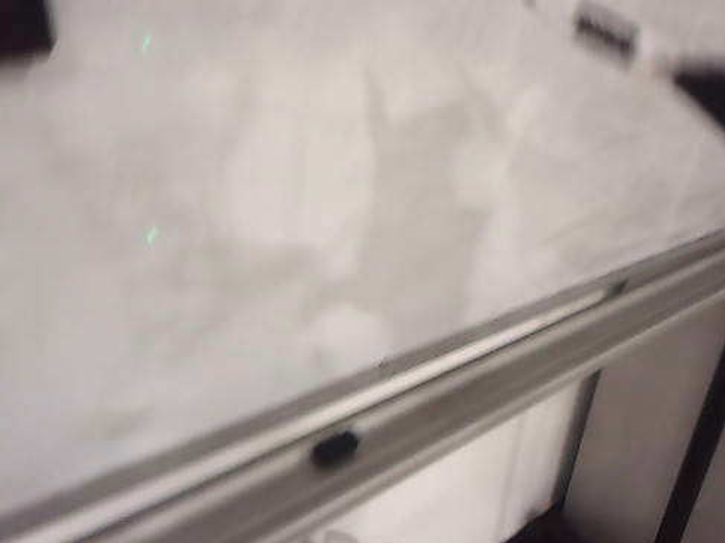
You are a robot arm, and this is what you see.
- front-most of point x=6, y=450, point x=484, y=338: point x=6, y=450
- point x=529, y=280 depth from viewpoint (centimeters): 60.9
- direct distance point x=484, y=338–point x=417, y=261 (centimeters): 13.7
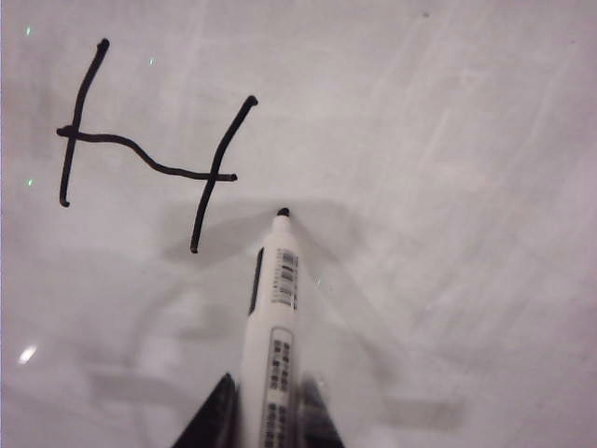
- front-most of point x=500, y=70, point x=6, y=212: point x=500, y=70
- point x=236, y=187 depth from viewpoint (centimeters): 16.1
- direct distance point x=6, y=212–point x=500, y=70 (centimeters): 19.8
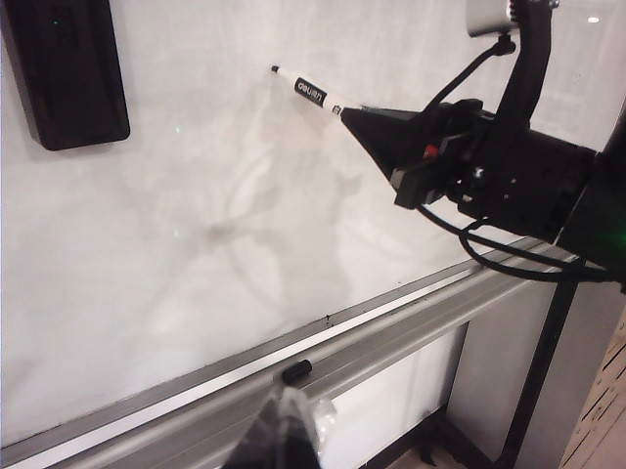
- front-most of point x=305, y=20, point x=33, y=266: point x=33, y=266
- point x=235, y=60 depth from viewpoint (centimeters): 32.5
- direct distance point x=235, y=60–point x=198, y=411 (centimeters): 31.4
